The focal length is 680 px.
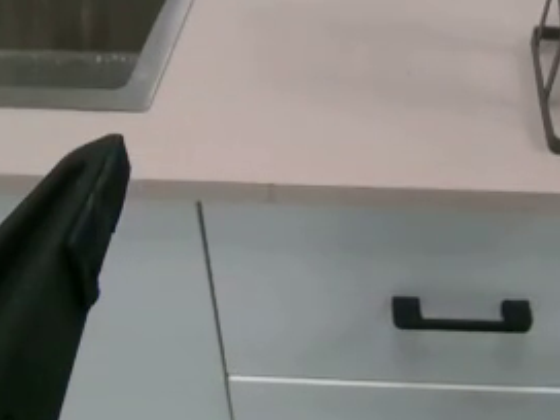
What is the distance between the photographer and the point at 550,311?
48.9 centimetres

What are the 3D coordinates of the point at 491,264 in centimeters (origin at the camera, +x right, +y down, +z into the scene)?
(14.7, 3.8, 45.8)

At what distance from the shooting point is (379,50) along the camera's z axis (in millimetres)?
516

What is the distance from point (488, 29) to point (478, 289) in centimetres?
21.6

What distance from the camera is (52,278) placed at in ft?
0.326

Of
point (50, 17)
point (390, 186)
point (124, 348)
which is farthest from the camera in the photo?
point (50, 17)

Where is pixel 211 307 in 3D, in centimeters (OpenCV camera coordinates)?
(-5.0, 7.3, 51.4)

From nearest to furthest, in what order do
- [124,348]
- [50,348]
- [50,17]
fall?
[50,348] < [124,348] < [50,17]

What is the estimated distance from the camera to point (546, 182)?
1.315 feet

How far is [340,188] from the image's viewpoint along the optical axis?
0.404 m

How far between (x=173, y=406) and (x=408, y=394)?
0.690ft

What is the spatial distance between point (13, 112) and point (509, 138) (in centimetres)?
33.1

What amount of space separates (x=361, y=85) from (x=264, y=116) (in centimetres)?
7.8

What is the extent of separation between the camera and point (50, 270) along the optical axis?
0.323 ft

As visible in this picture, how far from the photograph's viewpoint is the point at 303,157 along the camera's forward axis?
423 millimetres

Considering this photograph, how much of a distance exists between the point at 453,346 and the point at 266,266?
170 millimetres

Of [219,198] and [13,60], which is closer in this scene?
[219,198]

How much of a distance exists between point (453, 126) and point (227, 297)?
0.206 m

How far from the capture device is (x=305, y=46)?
0.522 meters

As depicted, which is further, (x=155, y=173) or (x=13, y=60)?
(x=13, y=60)

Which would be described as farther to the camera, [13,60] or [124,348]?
[13,60]

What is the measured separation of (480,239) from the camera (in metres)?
0.441

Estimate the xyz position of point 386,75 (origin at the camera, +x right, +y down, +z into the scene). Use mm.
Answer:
(79, -100, 491)
